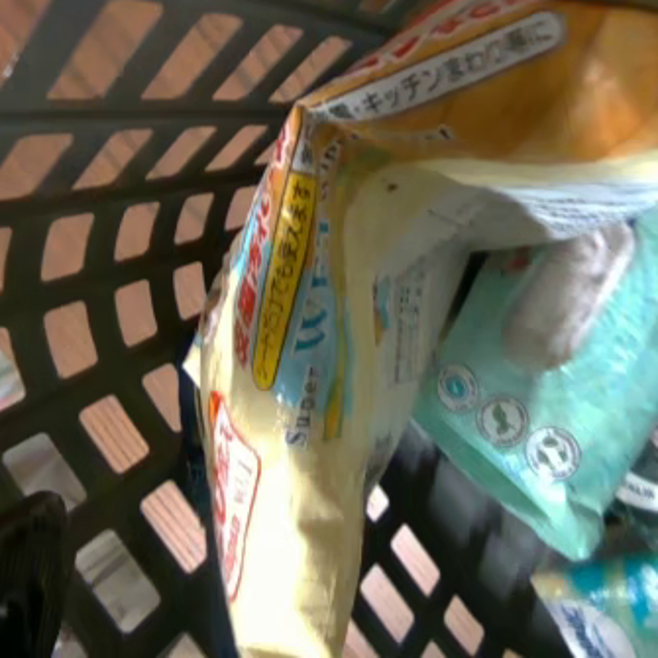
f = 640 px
Want the green wipes packet at pixel (596, 313) closer to the image centre? Push it from which side, left or right?
right
If the image is split into two equal columns numbered 0 and 1 from the right, which holds the green wipes packet at pixel (596, 313), column 1 or column 0?
column 0
